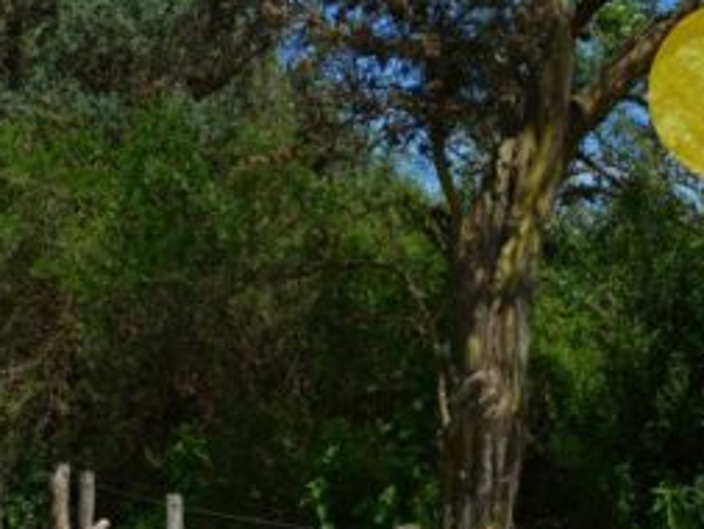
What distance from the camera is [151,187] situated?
12.9 m

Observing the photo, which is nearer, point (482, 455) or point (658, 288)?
point (482, 455)

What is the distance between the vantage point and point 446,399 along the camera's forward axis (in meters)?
10.7

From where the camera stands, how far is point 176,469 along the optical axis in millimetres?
12956

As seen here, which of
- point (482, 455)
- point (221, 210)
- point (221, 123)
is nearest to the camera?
point (482, 455)

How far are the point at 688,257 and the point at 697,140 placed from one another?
1480 mm

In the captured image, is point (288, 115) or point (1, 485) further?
point (288, 115)

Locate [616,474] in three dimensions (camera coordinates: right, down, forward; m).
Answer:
(1.92, 1.55, 13.49)

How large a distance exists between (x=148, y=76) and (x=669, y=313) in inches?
223

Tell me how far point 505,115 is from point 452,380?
1667mm

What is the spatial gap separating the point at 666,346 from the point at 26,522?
502 centimetres

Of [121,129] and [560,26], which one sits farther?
[121,129]

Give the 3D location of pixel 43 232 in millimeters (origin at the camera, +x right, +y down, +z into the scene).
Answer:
(-2326, -239, 13142)

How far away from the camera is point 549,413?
545 inches

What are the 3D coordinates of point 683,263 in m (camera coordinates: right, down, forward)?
(2.45, -0.02, 13.77)

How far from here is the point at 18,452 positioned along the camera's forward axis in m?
13.2

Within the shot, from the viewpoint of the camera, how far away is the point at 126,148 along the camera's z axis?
13492 mm

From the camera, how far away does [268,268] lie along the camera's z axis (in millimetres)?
12353

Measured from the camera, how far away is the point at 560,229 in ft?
50.2

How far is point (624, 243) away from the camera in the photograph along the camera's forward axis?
14.0m

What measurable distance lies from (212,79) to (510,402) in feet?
14.8

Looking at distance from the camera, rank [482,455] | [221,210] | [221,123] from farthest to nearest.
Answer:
[221,123] → [221,210] → [482,455]

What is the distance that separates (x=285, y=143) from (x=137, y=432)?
250 cm
